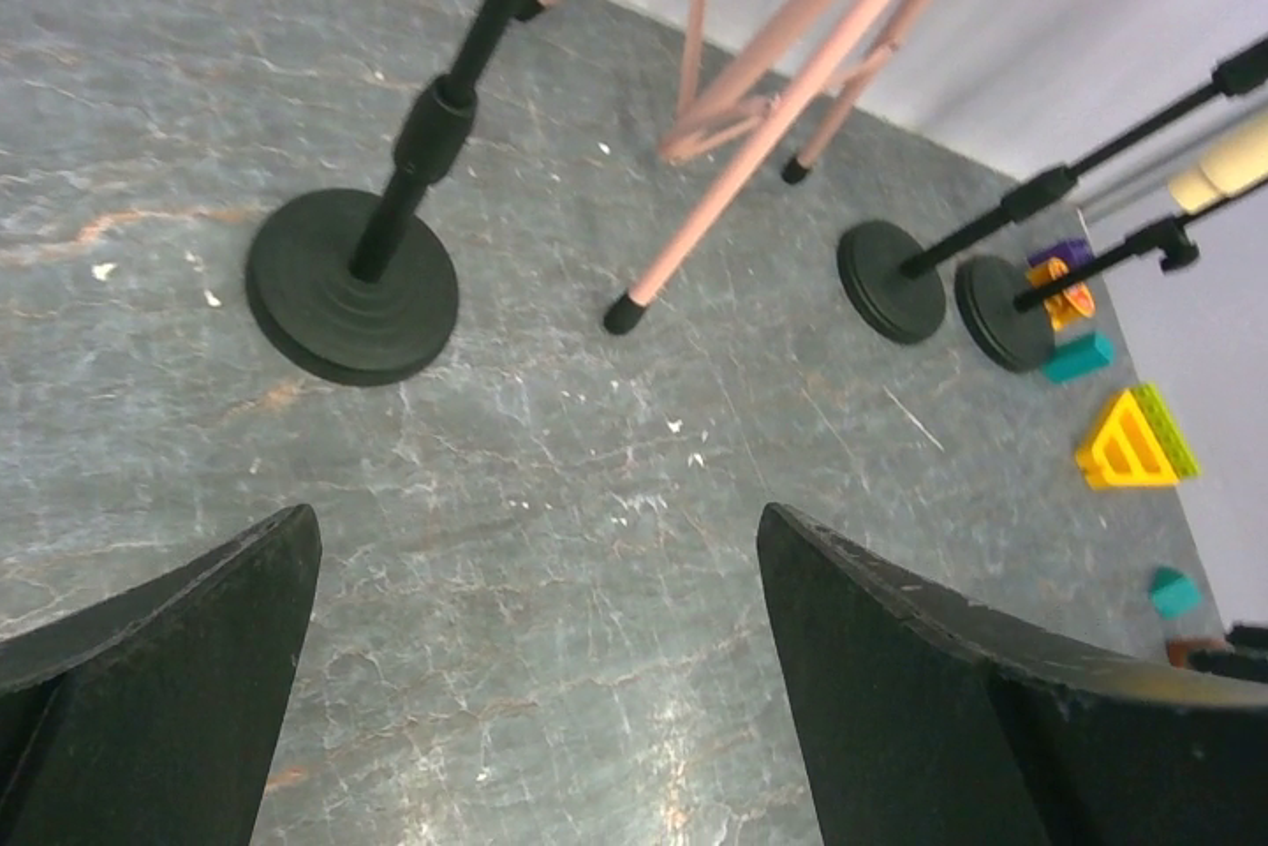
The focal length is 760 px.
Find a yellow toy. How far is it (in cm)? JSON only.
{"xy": [1135, 453], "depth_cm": 71.6}
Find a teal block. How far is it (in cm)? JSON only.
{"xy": [1087, 353], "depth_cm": 65.6}
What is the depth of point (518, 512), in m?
0.400
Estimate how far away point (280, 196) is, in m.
0.398
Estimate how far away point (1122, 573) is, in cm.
64.0
